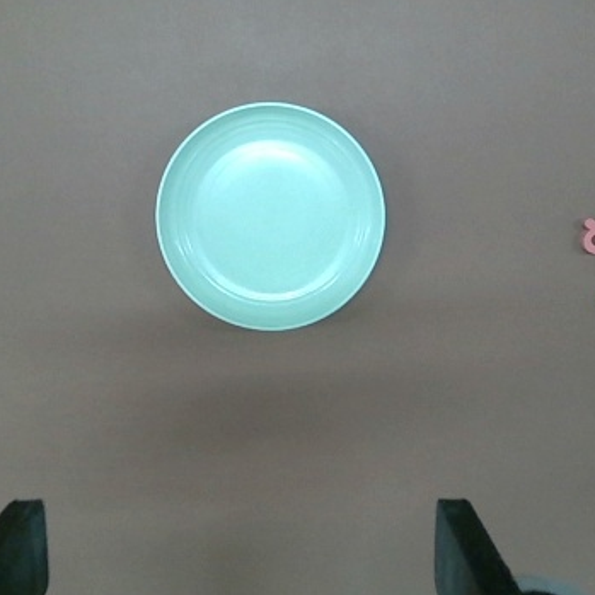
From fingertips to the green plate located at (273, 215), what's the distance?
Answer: 43.8 cm.
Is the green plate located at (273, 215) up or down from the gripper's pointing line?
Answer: Up.
